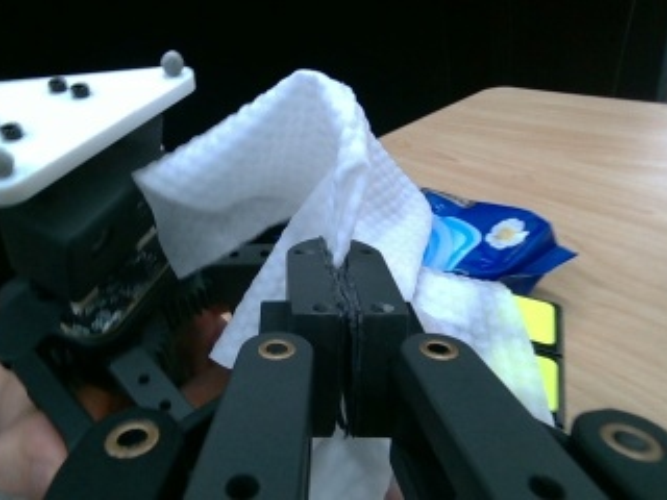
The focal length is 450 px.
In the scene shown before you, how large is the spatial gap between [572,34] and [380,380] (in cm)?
143.9

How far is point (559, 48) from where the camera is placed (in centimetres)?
127.4

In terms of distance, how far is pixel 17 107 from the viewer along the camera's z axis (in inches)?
3.91

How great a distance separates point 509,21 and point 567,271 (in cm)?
124.1

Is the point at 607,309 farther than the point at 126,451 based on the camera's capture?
Yes

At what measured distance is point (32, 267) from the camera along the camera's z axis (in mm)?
108

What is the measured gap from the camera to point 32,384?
0.11m

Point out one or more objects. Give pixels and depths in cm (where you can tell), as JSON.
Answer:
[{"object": "cube", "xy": [540, 351]}, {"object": "wipe", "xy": [311, 165], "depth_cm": 12.1}, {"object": "wipes pack", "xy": [486, 244], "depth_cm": 28.4}, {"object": "desk", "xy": [624, 186], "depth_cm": 37.4}]

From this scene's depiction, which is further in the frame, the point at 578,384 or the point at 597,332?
the point at 597,332

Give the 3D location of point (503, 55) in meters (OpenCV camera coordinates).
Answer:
(0.490, -0.568, 1.362)

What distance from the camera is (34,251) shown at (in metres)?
0.10

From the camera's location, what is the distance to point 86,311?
11.9 centimetres

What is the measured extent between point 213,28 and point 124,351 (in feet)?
2.94

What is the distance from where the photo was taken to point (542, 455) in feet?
0.17

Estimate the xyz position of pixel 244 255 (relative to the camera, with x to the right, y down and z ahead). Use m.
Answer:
(-0.030, 0.002, 0.150)

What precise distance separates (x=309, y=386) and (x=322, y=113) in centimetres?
7.2

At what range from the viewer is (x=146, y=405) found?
0.11 meters

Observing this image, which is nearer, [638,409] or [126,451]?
[126,451]
